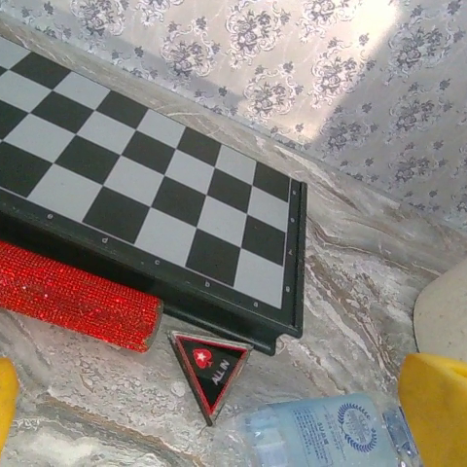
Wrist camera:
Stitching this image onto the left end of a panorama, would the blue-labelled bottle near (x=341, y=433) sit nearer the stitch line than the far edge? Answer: yes
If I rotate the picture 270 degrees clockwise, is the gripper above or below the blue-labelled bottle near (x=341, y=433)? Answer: below
